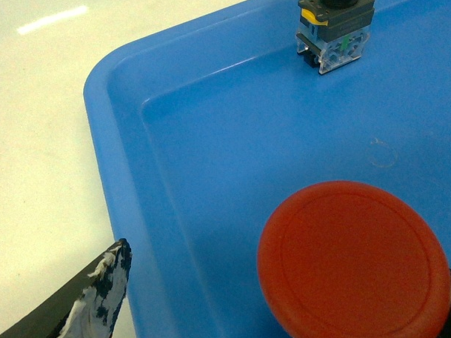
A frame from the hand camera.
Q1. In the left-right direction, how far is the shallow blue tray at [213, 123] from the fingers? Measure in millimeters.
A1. Left: 16mm.

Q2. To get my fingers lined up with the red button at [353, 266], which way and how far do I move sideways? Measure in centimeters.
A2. Right: 1.8cm.

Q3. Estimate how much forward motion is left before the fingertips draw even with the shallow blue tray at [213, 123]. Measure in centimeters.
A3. 10.0cm.

